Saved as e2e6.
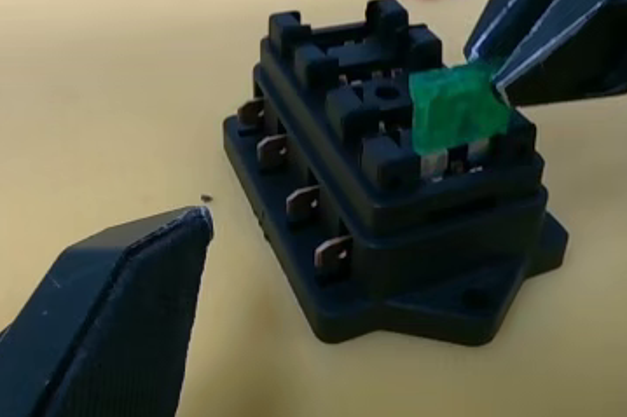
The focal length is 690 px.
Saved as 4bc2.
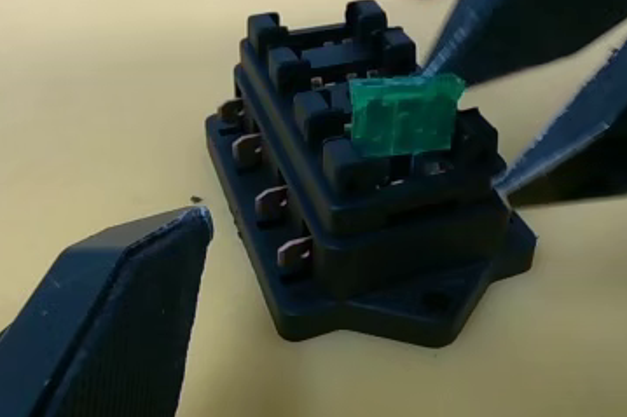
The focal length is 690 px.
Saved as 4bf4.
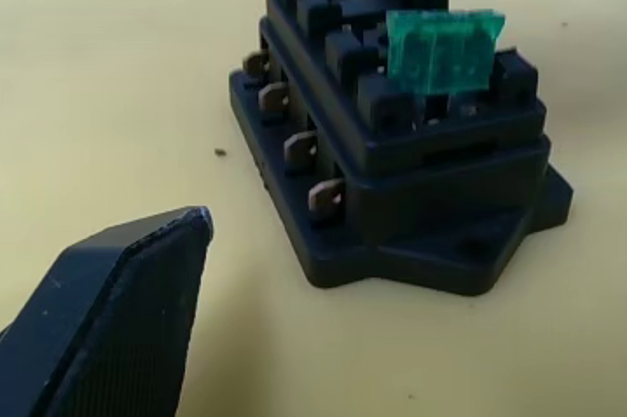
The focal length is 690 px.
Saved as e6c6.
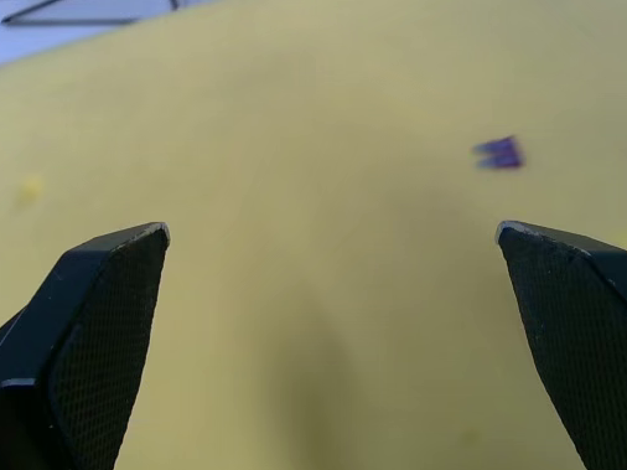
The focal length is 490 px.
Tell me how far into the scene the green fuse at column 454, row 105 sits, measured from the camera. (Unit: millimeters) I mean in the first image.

About 105 mm

